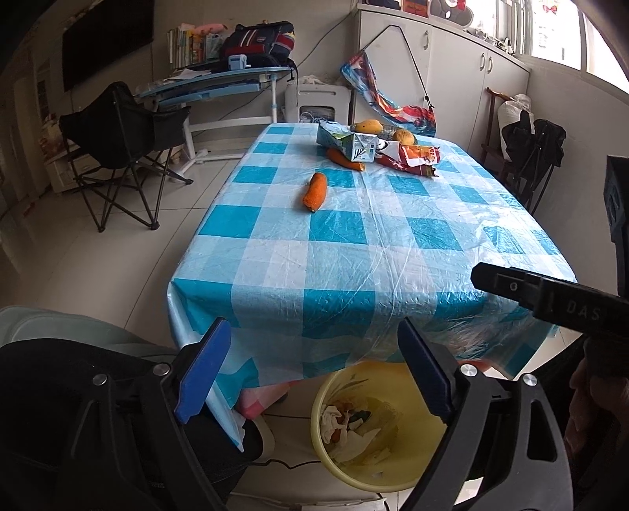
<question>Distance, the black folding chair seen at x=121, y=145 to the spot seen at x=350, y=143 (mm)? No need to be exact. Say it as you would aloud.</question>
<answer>eight hundred seventy-three millimetres</answer>
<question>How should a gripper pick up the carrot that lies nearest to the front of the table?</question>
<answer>Gently, across its middle</answer>
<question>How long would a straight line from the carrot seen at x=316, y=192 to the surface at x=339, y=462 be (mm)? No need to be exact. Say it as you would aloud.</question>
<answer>four hundred seventy-one millimetres</answer>
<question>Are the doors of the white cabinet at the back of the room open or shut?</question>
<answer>Shut</answer>
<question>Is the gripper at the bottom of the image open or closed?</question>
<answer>Open</answer>
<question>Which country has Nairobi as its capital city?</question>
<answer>Kenya</answer>
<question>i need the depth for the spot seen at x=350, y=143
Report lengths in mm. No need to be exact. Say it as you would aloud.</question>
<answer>three hundred sixteen millimetres</answer>
